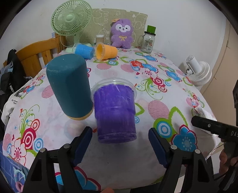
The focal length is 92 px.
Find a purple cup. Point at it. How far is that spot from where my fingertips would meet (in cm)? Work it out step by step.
Where the fingertips would meet: pixel (119, 127), depth ≈ 13.1 cm
Purple cup: pixel (115, 109), depth ≈ 10.5 cm
Ahead = object depth - fingertip depth = 10.5 - 13.1 = -2.6 cm
Right of the fingertips ≈ -0.5 cm
Down from the fingertips ≈ -2.7 cm
Straight-line distance = sqrt(ahead^2 + right^2 + down^2) = sqrt((-2.6)^2 + (-0.5)^2 + (-2.7)^2) = 3.8 cm
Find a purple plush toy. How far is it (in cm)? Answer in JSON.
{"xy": [121, 34], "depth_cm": 42.9}
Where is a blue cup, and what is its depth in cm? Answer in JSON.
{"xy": [84, 51], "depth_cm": 30.1}
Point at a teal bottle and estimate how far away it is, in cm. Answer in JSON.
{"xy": [70, 86], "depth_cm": 9.9}
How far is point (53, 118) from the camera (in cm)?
15.0
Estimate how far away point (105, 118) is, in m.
0.106
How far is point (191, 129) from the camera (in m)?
0.165
